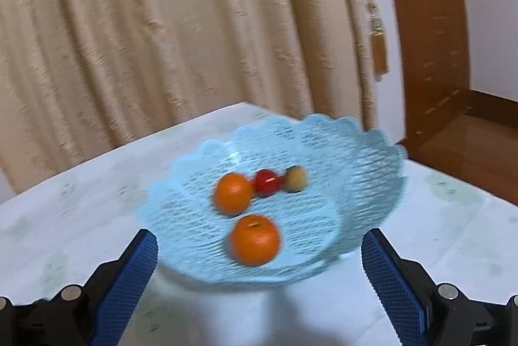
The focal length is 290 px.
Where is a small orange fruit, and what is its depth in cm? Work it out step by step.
Position in the image: (255, 237)
Endpoints: (242, 263), (268, 219)
Apparent size = sqrt((268 - 242)^2 + (263 - 219)^2) = 51 px
Actual size ≈ 3.8 cm
Depth = focal length * actual size / apparent size = 290 * 3.8 / 51 = 21.6 cm
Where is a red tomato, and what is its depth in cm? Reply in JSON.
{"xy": [266, 181], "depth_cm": 28.1}
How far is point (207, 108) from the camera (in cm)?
84.1
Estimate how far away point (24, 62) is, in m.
0.485
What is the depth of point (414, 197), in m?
0.234
